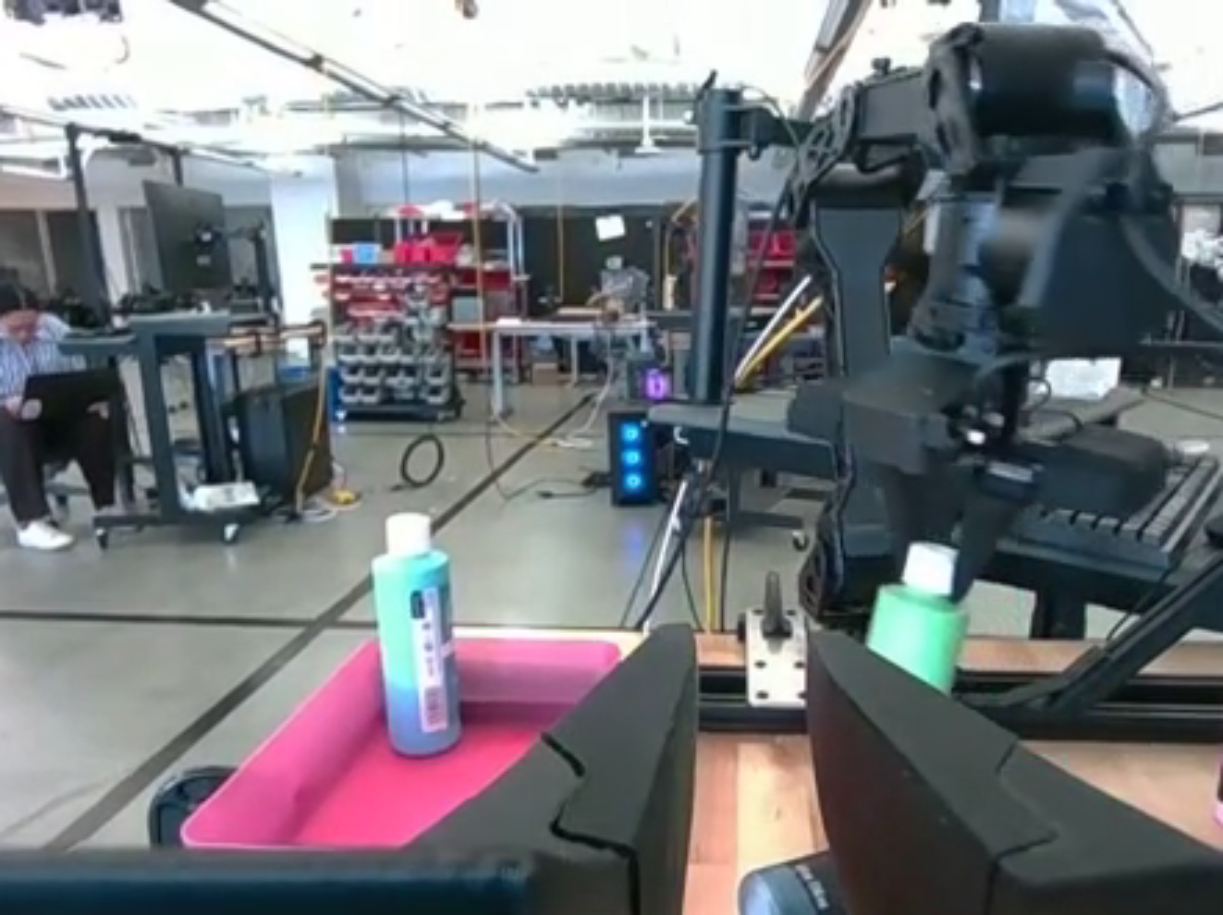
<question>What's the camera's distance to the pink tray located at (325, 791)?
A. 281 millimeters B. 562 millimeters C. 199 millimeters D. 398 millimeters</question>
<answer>B</answer>
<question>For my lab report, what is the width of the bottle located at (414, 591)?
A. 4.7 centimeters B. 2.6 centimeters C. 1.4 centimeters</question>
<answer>A</answer>
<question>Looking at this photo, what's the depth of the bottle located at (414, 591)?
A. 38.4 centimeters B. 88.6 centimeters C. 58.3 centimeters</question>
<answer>C</answer>
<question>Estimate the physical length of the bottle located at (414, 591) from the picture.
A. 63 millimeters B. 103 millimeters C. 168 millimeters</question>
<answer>C</answer>
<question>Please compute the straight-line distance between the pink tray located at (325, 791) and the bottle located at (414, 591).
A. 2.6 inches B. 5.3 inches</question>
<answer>B</answer>
